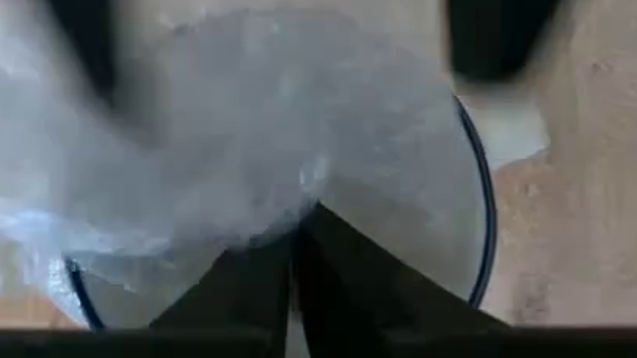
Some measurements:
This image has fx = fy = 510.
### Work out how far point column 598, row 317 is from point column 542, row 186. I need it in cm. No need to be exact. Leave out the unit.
5

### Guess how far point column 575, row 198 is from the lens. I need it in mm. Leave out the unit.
194

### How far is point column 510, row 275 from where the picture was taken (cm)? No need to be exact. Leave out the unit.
19

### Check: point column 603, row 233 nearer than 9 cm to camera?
Nope.

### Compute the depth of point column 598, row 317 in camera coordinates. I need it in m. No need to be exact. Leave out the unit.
0.19

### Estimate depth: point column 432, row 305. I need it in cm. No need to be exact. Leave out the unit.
7

